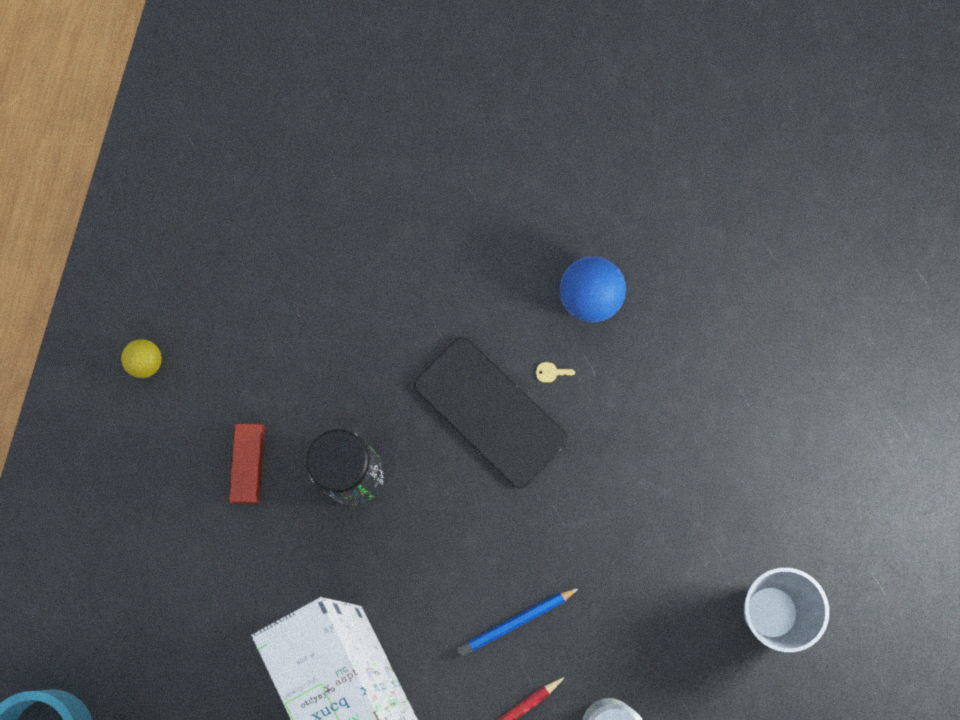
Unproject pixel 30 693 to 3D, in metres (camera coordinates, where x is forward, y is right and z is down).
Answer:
(1.167, -0.428, 0.318)

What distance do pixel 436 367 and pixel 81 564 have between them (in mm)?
411

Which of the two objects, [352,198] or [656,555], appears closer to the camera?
[656,555]

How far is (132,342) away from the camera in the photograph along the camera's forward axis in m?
1.258

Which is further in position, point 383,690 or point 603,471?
point 603,471

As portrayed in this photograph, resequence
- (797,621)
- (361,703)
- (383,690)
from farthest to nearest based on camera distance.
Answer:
1. (797,621)
2. (383,690)
3. (361,703)

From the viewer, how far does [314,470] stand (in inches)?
45.03

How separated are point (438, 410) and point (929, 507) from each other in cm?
49.5

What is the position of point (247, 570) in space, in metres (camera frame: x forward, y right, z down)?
(1.229, -0.233, 0.211)

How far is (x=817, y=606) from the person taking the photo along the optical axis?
1.124m

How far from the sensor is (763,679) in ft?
3.855

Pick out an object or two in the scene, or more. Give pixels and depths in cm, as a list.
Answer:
- ball [141, 358]: 124.7 cm
- key [550, 372]: 125.4 cm

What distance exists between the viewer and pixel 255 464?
1239 mm

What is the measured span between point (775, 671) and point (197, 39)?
2.988 ft

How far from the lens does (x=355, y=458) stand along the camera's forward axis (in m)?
1.144

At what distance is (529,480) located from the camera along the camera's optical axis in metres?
1.225

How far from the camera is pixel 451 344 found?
1263mm

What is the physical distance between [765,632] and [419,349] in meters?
0.444
